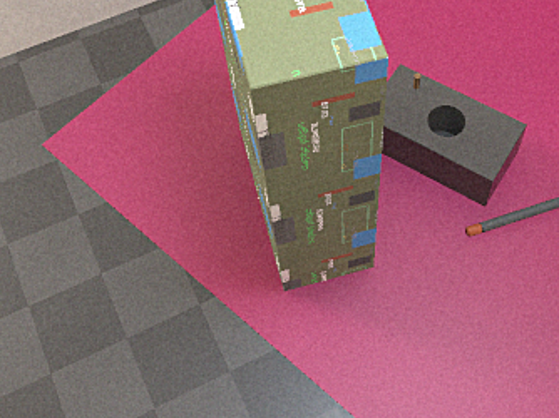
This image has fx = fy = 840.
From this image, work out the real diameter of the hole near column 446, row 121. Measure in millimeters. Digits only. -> 27
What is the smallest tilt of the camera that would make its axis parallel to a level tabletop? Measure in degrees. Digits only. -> 62
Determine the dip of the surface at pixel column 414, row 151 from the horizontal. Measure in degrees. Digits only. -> 89
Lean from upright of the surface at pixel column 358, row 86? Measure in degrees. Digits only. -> 0
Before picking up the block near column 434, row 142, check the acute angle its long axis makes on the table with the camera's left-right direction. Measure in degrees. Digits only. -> 34
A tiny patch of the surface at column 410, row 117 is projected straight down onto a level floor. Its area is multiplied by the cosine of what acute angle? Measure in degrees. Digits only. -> 0
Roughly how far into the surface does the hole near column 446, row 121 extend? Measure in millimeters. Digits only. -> 33
